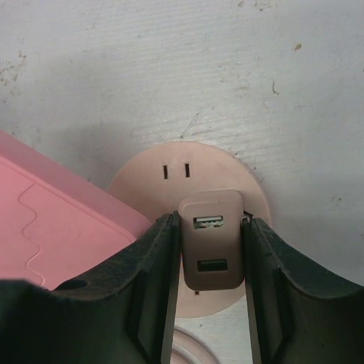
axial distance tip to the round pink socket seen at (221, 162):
42mm.
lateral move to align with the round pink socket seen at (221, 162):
5mm right.
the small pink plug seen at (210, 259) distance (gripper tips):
19mm.
